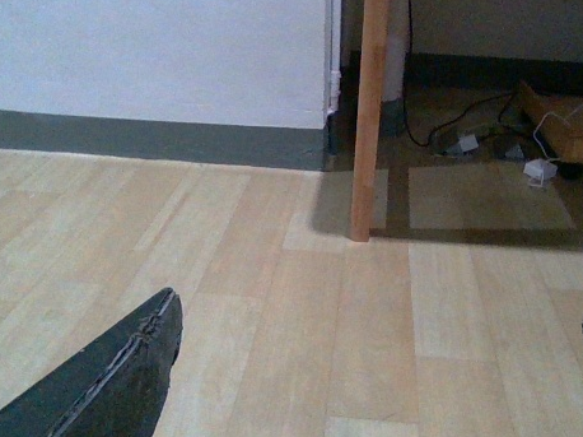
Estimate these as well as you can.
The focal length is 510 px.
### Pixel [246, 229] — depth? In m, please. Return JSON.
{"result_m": 1.027}

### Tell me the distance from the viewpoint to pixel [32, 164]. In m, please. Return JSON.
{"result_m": 1.254}

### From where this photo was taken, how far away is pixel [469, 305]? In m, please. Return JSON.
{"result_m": 0.842}

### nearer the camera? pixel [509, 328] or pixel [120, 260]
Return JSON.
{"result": "pixel [509, 328]"}

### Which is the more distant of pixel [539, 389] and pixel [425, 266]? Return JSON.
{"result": "pixel [425, 266]"}

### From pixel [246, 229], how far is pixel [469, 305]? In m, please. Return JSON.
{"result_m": 0.449}

